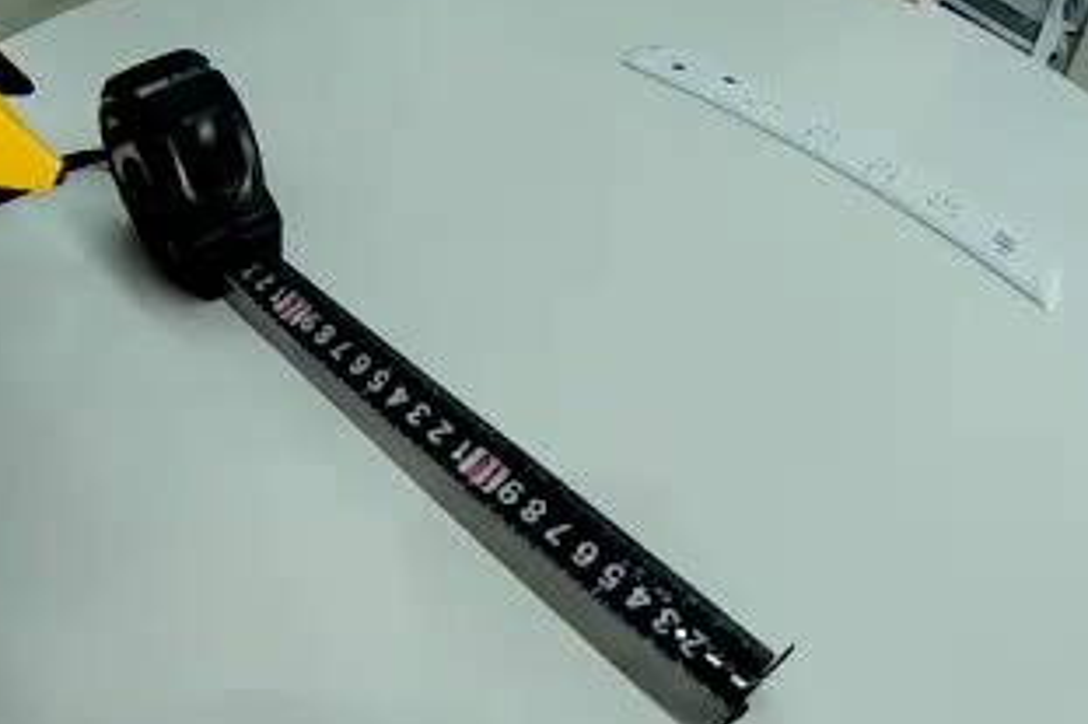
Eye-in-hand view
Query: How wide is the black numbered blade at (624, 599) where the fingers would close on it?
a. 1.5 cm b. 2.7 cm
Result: b
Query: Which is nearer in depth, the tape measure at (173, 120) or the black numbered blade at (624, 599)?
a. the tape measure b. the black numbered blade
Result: b
